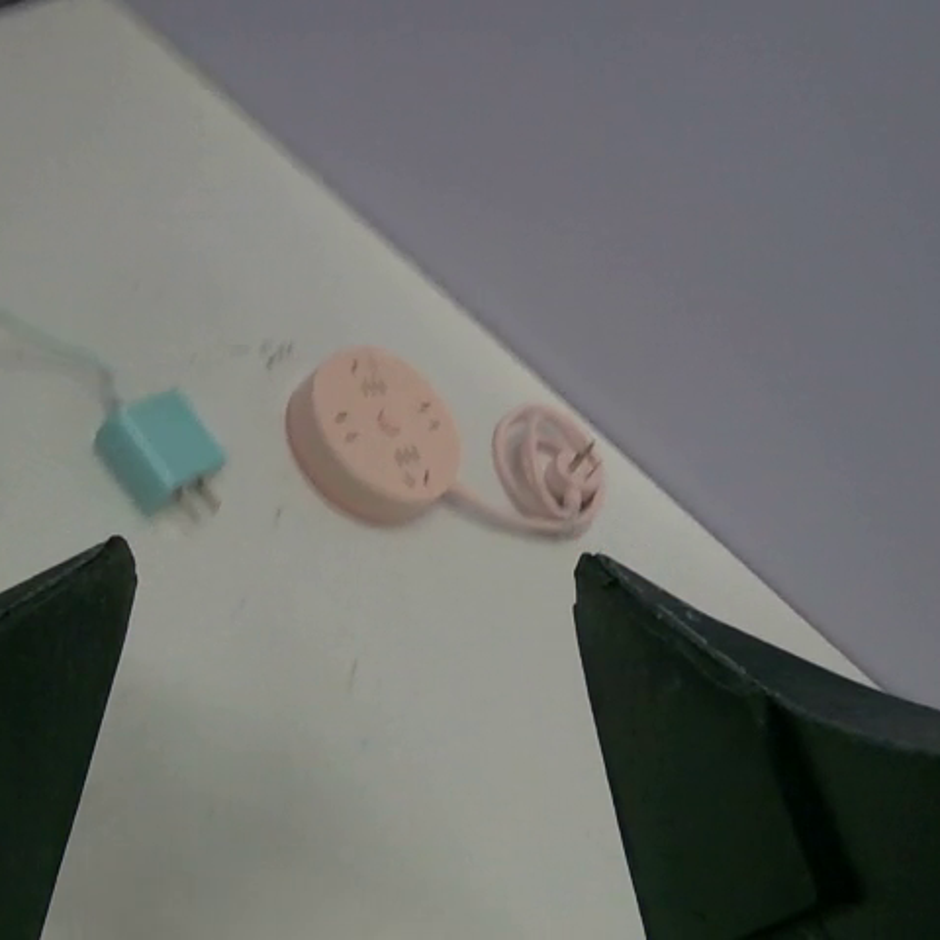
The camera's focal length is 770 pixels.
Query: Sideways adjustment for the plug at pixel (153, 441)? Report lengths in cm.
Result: 9.7 cm to the left
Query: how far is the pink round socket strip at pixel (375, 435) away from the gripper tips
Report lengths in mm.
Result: 272 mm
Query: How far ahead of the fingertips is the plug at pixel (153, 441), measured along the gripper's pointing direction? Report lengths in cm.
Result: 14.3 cm
